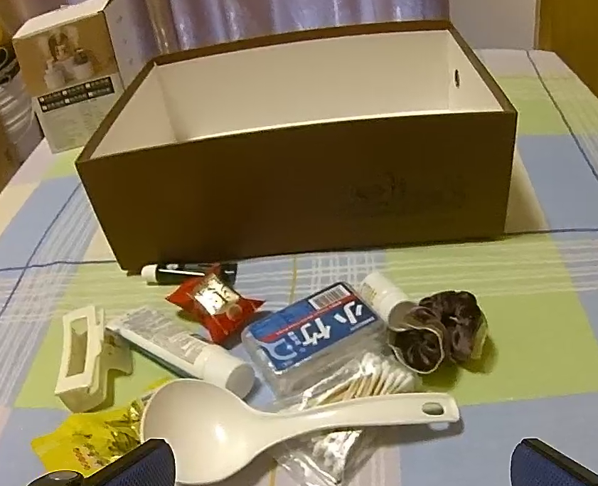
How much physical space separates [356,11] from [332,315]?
57.07 inches

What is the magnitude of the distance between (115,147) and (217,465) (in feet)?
0.993

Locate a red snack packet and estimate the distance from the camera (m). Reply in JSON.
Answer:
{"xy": [215, 302], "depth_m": 0.383}

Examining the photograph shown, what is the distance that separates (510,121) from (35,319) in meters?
0.429

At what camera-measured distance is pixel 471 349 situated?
0.317 meters

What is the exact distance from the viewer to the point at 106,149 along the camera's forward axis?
1.461 ft

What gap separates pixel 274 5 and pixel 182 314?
4.685 ft

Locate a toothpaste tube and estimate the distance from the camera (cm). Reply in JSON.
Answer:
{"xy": [178, 347], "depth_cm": 35.3}

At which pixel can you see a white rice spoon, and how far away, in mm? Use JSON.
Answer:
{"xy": [226, 434], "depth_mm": 308}

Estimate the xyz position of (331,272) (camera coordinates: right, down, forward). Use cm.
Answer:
(2.6, 2.4, 42.9)

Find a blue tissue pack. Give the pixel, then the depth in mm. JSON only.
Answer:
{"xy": [313, 339], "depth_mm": 335}

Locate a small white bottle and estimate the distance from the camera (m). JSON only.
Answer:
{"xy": [387, 294], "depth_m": 0.357}

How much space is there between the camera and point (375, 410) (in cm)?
29.3

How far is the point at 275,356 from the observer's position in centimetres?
32.8

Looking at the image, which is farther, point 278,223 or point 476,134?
point 278,223

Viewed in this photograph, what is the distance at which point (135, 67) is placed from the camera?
28.46 inches

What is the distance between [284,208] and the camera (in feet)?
1.372

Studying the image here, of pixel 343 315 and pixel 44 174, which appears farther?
pixel 44 174

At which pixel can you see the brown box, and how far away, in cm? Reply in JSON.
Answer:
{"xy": [311, 207], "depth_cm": 41.6}

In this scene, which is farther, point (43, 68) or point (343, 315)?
point (43, 68)

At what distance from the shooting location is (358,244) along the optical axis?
440 mm

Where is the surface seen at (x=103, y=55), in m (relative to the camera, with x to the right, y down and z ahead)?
(-0.252, -0.247, 0.624)

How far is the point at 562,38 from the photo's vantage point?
2.444 ft
